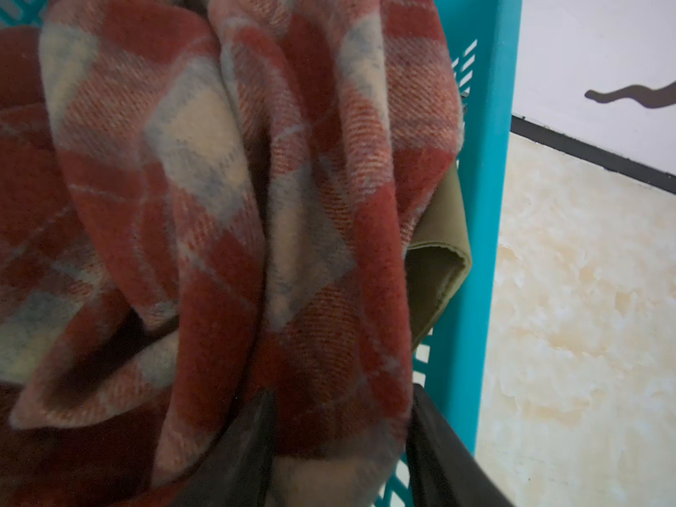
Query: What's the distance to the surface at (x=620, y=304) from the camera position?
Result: 24.3 cm
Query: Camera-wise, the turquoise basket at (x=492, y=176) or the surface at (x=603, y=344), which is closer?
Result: The turquoise basket at (x=492, y=176)
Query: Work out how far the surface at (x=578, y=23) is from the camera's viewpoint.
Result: 21.9 cm
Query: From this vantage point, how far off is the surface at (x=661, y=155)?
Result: 30.3 cm
